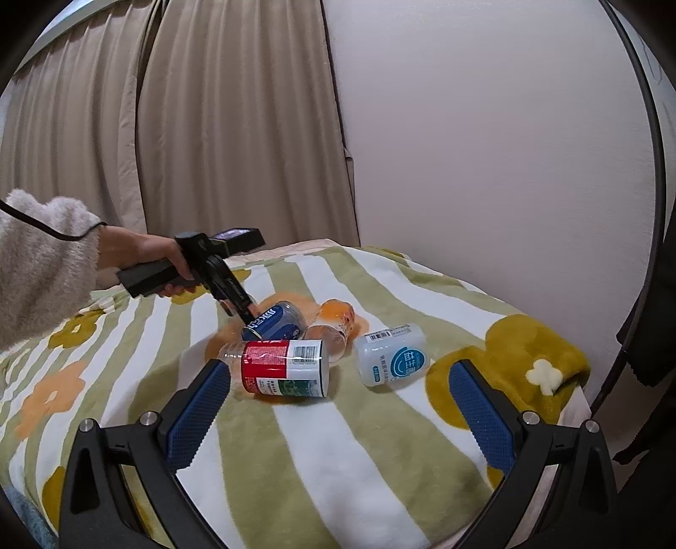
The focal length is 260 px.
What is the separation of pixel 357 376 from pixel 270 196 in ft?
3.201

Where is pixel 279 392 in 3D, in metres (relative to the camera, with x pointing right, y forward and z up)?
(-0.063, 0.263, -0.114)

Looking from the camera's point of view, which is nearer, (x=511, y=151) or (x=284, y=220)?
(x=511, y=151)

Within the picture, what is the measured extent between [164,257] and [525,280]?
0.681 metres

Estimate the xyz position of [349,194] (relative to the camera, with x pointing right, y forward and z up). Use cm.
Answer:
(5.2, 113.5, 42.3)

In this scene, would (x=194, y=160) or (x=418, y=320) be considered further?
(x=194, y=160)

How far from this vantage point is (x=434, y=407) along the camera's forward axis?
0.785 ft

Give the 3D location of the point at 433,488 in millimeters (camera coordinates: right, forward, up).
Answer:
(81, 162, -170)

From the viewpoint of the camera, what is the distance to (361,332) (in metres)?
0.391

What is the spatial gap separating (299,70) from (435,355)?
1302 millimetres

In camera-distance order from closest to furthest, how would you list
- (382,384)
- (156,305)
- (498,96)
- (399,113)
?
(382,384), (498,96), (156,305), (399,113)

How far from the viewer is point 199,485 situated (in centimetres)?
16.6

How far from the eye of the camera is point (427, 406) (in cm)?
24.3

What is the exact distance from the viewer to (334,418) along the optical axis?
24.7cm

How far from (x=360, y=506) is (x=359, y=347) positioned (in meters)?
0.169

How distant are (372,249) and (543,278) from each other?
434 mm

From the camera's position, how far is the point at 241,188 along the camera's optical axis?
3.321 feet

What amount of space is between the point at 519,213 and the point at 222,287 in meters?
0.586

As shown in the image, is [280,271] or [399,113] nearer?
[280,271]

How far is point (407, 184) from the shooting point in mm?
791

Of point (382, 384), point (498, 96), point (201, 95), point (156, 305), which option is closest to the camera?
point (382, 384)

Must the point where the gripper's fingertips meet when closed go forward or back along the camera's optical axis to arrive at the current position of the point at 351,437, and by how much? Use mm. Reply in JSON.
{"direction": "forward", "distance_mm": 94}

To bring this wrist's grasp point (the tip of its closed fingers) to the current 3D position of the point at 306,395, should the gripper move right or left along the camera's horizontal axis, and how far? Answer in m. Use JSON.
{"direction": "left", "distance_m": 0.035}

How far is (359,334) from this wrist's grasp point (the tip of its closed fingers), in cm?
26.0

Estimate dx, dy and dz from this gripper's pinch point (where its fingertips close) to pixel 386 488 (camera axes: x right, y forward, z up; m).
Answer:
(0.040, 0.040, -0.133)

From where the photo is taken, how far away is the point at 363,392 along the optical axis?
27.7 centimetres

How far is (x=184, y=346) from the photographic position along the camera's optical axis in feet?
1.311
